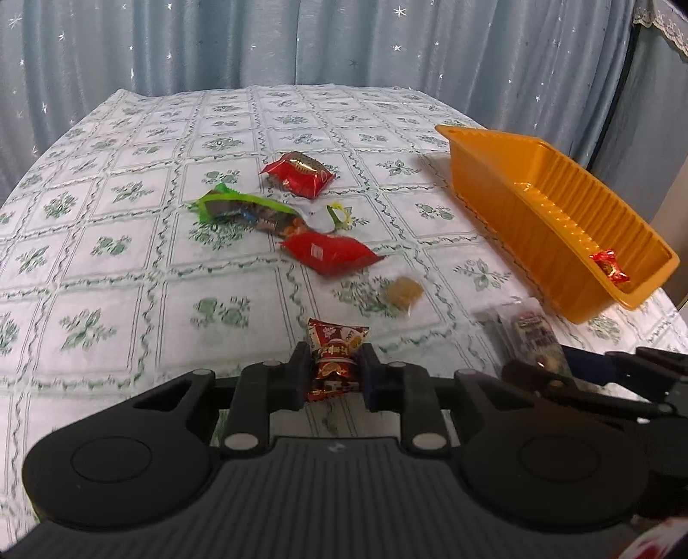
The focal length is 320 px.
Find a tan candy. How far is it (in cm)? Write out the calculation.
Position in the image: (402, 293)
Edge pixels: (391, 306), (413, 279)
Size in the image = √((413 − 391)² + (306 − 279)²) = 35 px
Real size ≈ 2.5 cm
Depth = focal length × real size / size in the image = 320 × 2.5 / 35 = 22.9 cm
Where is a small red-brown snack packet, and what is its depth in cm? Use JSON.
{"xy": [336, 357], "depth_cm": 13.5}
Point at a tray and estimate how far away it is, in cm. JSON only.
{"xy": [538, 232], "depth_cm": 22.2}
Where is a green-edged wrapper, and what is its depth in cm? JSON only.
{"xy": [241, 211], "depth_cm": 24.1}
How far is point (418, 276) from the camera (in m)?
0.237
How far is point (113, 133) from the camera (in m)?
0.400
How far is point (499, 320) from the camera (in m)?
0.206
